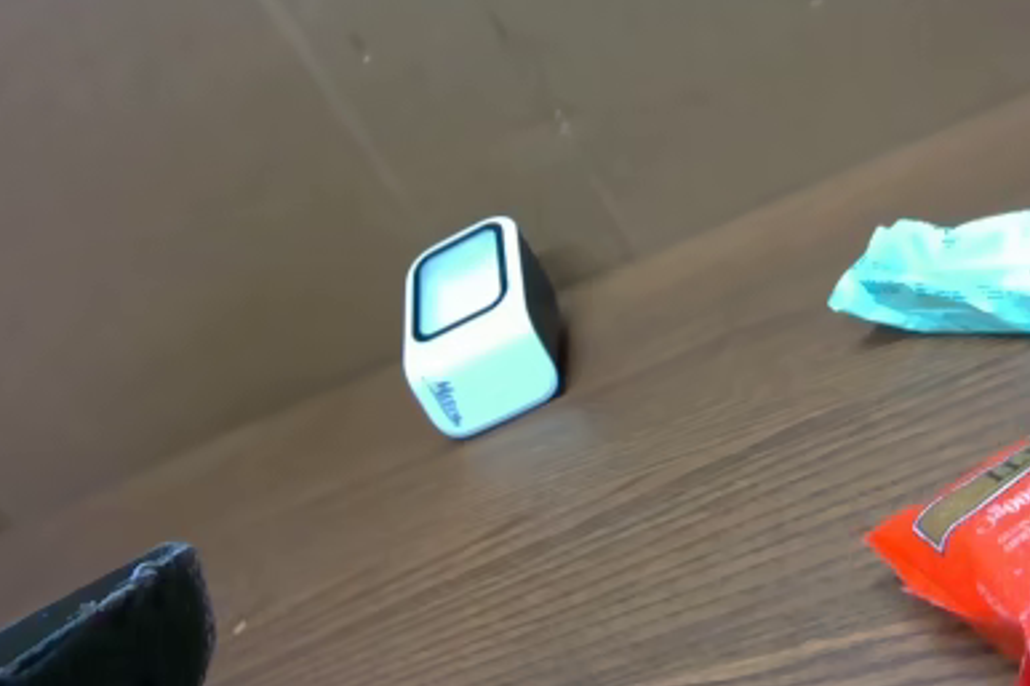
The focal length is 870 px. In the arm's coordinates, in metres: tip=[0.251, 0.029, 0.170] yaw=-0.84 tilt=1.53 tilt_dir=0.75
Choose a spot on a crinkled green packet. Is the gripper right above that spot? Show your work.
Crinkled green packet: at (1028, 270)
Where the gripper would land: below the picture
Offset right in the picture ~ 0.110 m
Offset up in the picture ~ 0.272 m
Picture right, in the arm's axes = (cos(yaw), sin(yaw)) = (cos(-0.84), sin(-0.84)) = (0.667, -0.745)
Picture up, in the arm's axes = (-sin(yaw), cos(yaw)) = (0.745, 0.667)
Move = offset right * picture right + offset up * picture up = 0.110 * (0.667, -0.745) + 0.272 * (0.745, 0.667) = (0.276, 0.099) m
Goal = tip + move = (0.251, 0.029) + (0.276, 0.099) = (0.527, 0.128) m
Length of the move = sqrt(0.276**2 + 0.099**2) = 0.293 m
Lined up (within 0.02 m)? 0.293 >= 0.02, so no
